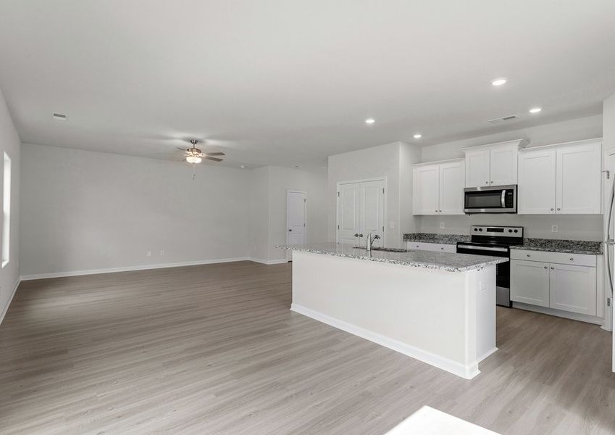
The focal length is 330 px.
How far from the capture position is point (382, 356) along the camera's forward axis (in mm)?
3096

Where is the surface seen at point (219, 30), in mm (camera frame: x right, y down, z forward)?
(-635, -1345, 2395)

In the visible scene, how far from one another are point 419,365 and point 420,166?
152 inches

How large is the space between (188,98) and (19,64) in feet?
4.80

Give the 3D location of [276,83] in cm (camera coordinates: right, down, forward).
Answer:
(-31, -134, 332)

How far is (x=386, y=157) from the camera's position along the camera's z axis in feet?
19.7

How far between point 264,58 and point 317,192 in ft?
23.5

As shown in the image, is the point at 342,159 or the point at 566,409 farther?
the point at 342,159

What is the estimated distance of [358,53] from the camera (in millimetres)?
2715

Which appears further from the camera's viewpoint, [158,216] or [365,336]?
[158,216]

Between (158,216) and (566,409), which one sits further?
(158,216)

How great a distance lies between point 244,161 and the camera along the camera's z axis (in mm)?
7988

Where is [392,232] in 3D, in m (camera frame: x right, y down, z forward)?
(1.52, 0.26, 5.92)

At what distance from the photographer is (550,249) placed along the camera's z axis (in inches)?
169

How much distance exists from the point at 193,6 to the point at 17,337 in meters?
3.78

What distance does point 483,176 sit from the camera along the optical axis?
5.07 m

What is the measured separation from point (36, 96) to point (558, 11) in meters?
4.95

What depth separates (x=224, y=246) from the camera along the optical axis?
29.5 feet

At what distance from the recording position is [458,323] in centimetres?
278

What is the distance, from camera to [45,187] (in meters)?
6.55

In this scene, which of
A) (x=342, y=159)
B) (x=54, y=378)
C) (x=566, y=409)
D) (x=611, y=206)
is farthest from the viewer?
(x=342, y=159)

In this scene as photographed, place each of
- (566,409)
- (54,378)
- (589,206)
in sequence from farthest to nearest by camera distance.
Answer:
(589,206) → (54,378) → (566,409)

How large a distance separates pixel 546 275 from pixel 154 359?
15.5 feet
